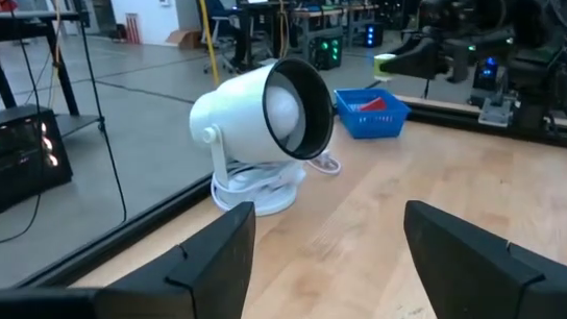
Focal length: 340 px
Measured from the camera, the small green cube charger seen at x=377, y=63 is 50.0 centimetres away.
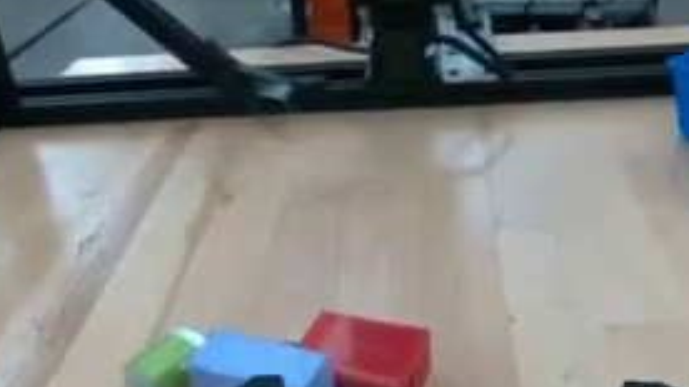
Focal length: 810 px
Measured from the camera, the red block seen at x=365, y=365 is 35.6 centimetres away.
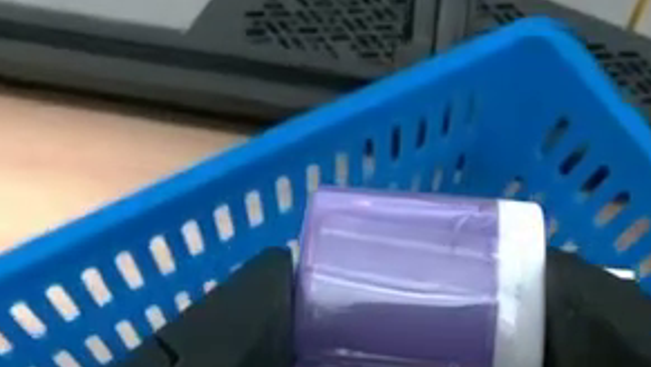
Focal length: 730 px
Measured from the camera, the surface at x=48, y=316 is 14.3 centimetres away.
